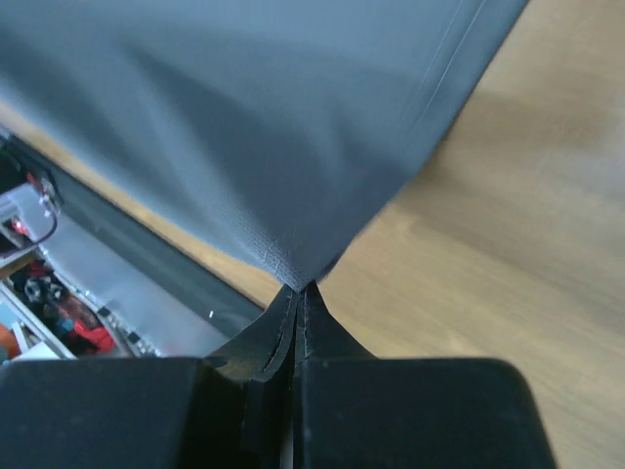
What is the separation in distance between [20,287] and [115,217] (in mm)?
2199

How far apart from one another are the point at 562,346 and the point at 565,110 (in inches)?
5.06

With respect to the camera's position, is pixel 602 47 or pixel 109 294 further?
pixel 109 294

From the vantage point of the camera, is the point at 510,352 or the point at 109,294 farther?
the point at 109,294

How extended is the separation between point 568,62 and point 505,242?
84mm

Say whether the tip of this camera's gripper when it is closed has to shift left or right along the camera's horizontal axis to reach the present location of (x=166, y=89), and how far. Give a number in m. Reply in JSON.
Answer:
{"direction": "left", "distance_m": 0.086}

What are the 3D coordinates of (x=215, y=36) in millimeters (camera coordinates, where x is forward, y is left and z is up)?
(203, 53, 106)

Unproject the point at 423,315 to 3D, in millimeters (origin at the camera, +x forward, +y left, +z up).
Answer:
(255, -72, -51)

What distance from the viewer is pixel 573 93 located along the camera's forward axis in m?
0.133

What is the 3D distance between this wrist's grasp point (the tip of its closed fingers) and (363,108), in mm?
91

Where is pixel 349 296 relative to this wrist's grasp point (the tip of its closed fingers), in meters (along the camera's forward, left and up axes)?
(0.144, -0.031, -0.026)

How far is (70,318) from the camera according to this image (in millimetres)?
2168

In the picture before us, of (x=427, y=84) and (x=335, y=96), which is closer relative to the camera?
(x=427, y=84)

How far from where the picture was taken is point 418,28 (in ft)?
0.489

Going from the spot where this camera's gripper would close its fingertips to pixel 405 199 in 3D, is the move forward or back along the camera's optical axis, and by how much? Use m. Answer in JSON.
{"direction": "forward", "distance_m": 0.057}

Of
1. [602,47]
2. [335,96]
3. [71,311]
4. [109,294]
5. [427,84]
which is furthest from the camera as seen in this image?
[71,311]

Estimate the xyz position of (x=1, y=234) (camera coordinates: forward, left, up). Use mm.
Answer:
(2052, 1683, 13)

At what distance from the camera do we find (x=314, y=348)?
8.2 cm

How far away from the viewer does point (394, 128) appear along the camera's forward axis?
0.592 ft

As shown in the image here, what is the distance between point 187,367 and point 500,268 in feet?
0.638

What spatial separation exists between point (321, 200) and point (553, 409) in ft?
0.632

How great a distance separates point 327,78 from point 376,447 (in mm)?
178

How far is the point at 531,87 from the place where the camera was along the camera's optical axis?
0.459 feet

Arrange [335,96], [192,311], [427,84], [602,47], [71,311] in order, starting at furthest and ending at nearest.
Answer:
[71,311] → [192,311] → [335,96] → [427,84] → [602,47]

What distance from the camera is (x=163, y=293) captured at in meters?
0.580

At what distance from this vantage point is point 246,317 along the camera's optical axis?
0.438 meters

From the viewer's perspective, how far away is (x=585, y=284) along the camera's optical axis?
174mm
